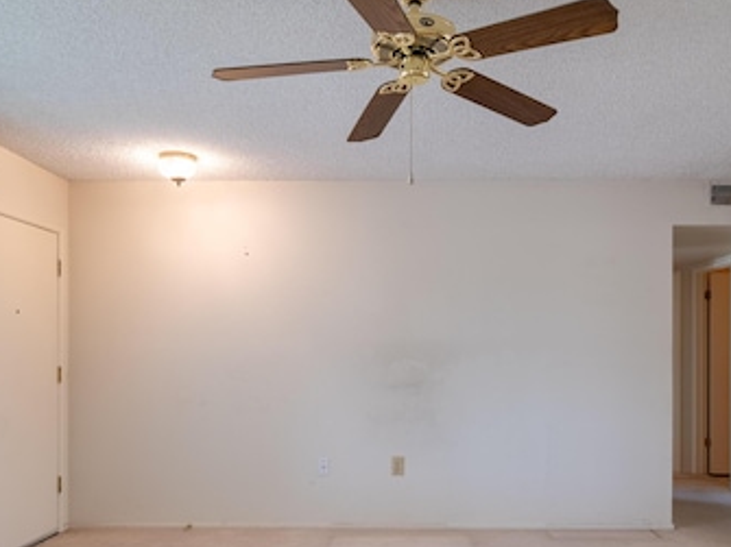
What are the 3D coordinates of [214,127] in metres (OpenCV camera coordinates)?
(-0.77, -0.75, 3.38)

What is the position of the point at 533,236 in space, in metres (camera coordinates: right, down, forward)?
(1.21, -0.25, 4.19)

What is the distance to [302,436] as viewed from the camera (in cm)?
416

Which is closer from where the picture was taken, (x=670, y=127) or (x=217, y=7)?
(x=217, y=7)

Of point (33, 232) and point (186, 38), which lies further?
point (33, 232)

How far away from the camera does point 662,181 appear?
4.10 meters

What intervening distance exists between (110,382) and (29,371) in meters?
0.53

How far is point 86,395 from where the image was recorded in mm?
4326

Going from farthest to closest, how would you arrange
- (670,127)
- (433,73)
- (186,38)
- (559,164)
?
1. (559,164)
2. (670,127)
3. (186,38)
4. (433,73)

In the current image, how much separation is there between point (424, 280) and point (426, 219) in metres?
0.43

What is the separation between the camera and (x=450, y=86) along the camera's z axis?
2.09m

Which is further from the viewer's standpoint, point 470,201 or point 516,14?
point 470,201

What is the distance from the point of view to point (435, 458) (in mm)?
4045

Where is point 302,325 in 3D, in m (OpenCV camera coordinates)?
(-0.42, 0.39, 4.26)

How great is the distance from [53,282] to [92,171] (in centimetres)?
79

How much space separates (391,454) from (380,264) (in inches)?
52.9

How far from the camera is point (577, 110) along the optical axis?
2949mm

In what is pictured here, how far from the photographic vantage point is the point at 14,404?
3.77 meters

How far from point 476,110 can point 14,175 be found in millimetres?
2812

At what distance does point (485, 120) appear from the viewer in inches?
122

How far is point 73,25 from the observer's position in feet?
7.90

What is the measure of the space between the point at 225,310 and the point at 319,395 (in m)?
0.89

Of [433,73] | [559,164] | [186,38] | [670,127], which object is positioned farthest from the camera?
[559,164]
